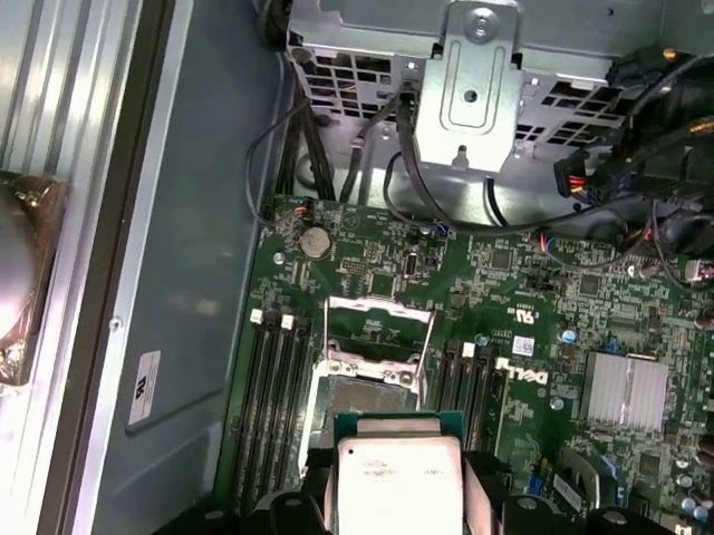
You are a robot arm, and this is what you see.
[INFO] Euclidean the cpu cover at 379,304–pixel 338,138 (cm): 14.1
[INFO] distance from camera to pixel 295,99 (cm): 30.7
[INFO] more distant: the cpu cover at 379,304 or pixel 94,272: cpu cover at 379,304
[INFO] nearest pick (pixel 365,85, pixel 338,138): pixel 365,85
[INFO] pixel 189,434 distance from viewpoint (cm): 24.5
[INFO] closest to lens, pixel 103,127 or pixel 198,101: pixel 198,101
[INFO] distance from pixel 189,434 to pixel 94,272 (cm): 12.9
